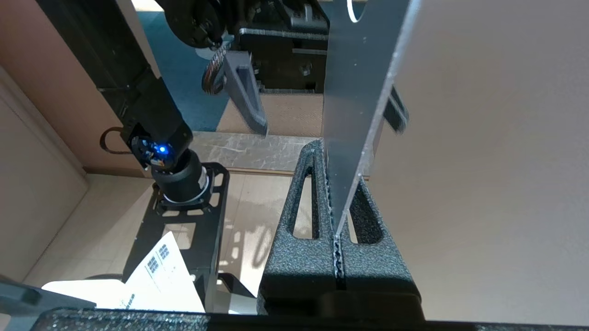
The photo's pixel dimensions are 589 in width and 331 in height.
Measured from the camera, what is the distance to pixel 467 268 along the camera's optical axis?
406mm

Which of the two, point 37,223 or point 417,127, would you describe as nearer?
point 417,127

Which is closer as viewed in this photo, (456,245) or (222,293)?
(456,245)

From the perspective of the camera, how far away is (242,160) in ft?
4.181

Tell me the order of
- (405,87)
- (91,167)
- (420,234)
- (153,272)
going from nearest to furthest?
(153,272)
(420,234)
(405,87)
(91,167)

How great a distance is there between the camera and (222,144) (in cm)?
133.3

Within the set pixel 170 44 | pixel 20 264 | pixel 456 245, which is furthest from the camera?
pixel 170 44

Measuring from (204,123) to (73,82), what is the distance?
57.1cm

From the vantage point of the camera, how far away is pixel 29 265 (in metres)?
1.001

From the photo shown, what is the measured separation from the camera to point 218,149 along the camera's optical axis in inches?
51.73

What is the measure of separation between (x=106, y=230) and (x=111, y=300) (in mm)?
1045

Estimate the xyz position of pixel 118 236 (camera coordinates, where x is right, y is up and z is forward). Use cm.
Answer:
(-64.6, -25.4, 107.6)

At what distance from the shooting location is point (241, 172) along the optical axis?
4.079ft

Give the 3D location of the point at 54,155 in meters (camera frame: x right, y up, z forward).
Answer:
(-0.876, 0.038, 1.069)

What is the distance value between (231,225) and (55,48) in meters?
0.758

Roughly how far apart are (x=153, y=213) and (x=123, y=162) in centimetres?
81.4

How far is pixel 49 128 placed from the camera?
1.051m

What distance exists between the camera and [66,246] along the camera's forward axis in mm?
1063

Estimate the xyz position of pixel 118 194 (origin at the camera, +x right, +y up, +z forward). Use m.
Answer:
(-0.720, -0.116, 1.198)

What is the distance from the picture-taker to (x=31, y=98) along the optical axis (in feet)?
3.196

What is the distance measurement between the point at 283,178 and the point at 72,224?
822 millimetres

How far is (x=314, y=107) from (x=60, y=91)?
1.019 metres

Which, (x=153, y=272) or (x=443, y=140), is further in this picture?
(x=443, y=140)
